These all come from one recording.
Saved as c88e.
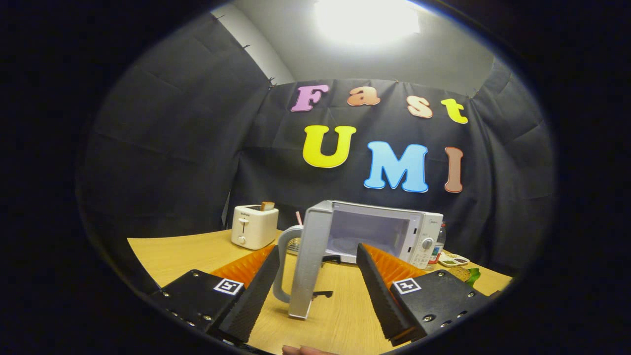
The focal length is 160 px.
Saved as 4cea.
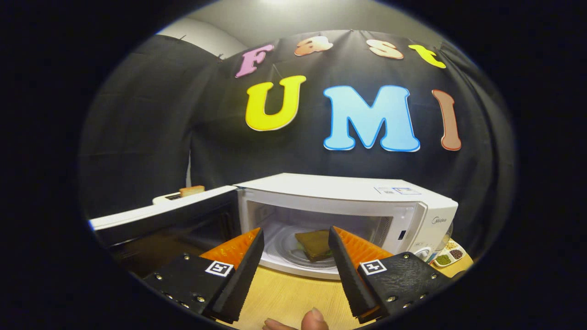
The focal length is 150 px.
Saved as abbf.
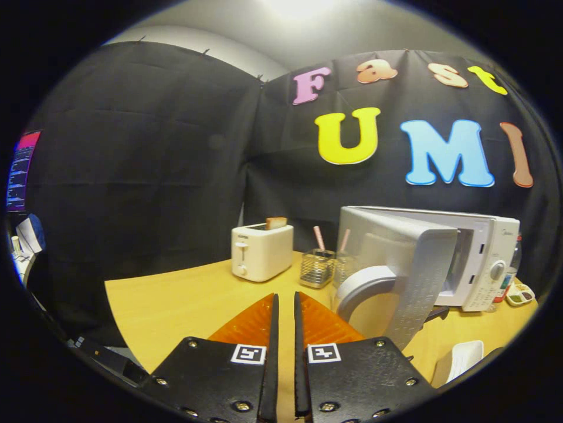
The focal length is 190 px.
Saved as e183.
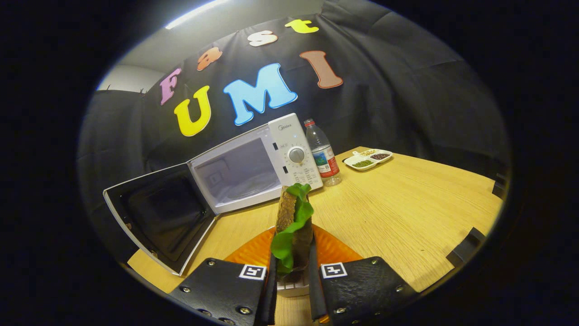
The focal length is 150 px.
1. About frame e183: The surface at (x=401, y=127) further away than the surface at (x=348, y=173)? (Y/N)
Y
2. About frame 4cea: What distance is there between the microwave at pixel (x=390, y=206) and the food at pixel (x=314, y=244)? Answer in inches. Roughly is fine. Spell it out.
nine inches
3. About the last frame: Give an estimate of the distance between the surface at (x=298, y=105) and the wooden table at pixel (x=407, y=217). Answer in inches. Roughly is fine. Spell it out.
twenty-six inches
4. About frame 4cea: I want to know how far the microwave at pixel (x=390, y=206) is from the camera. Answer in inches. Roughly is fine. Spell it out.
seven inches
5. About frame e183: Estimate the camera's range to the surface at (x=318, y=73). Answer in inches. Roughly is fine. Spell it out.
twenty-three inches
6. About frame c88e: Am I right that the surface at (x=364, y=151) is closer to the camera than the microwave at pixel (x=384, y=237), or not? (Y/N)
N
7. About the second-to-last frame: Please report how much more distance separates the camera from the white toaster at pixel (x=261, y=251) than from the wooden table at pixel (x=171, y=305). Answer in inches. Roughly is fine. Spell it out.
seven inches
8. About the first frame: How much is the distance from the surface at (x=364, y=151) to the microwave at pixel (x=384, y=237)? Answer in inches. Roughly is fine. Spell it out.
twenty-one inches
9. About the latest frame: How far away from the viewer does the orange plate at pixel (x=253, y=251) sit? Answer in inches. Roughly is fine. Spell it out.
four inches
